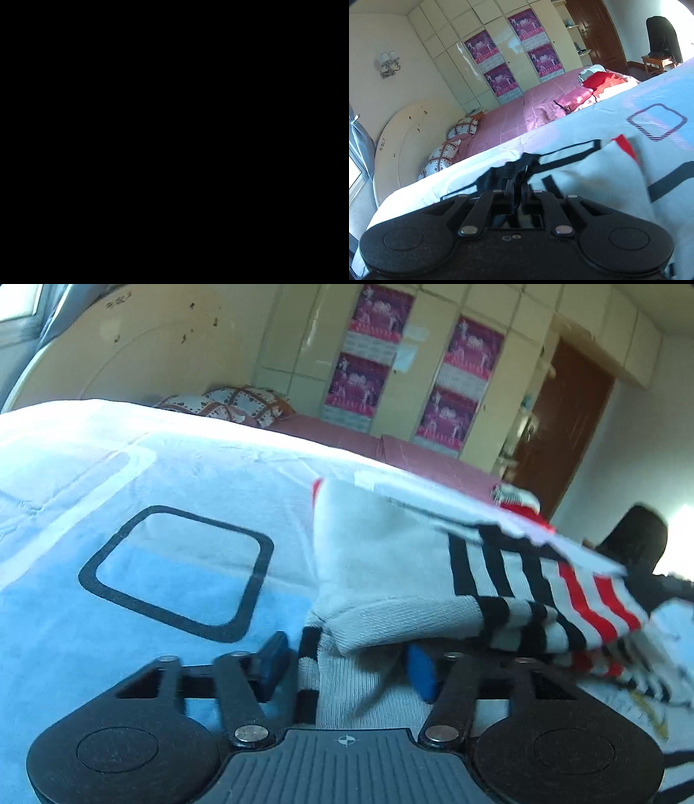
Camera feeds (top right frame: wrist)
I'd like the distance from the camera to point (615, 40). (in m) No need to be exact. roughly 2.2 m
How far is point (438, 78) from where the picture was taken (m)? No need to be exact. roughly 2.1 m
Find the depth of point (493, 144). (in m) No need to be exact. roughly 1.2 m
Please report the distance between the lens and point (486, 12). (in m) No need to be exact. roughly 1.7 m
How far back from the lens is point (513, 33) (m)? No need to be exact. roughly 1.9 m
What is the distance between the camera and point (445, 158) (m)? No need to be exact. roughly 1.1 m
